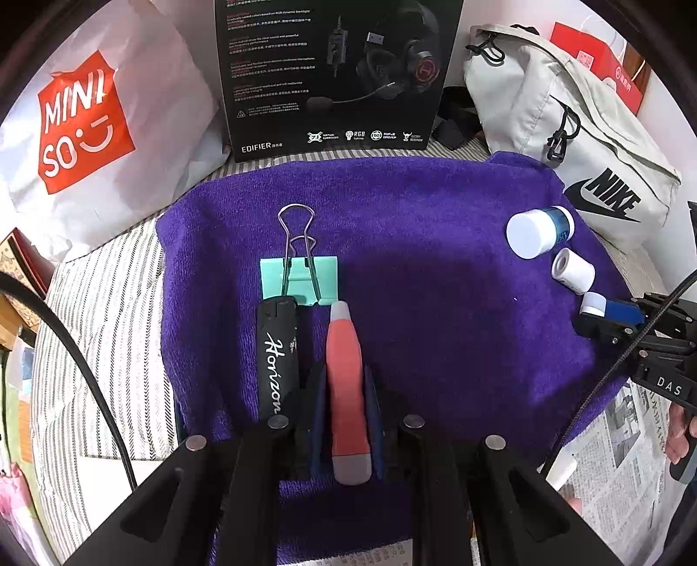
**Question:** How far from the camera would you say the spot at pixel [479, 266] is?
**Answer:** 17.0 cm

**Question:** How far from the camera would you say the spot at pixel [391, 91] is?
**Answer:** 19.1 cm

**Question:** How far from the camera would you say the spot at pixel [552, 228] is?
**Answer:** 15.5 cm

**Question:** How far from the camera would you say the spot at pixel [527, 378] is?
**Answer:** 13.0 cm

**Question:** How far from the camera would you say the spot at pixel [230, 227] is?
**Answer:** 15.7 cm

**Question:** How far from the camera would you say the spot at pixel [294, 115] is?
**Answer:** 19.7 cm

